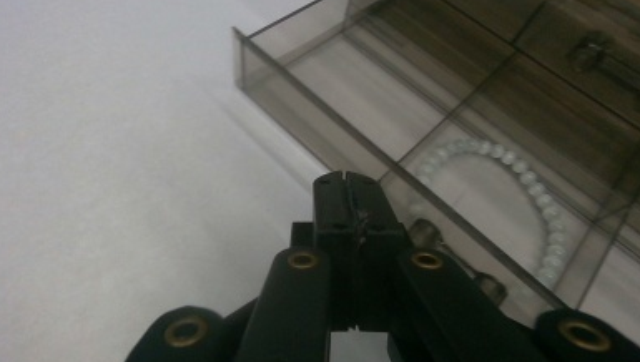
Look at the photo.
1. I'd like the distance from the camera to point <484, 55>.
The camera is 198 millimetres from point <484, 55>.
2. Which object lies further away from the lens, point <49, 251> or point <321, 48>?
My answer is point <321, 48>.
3. Tell me the distance from the camera to point <301, 166>.
About 147 millimetres.
4. Could you check which is nearer to the camera, point <192, 166> or point <564, 342>?
Point <564, 342> is in front.
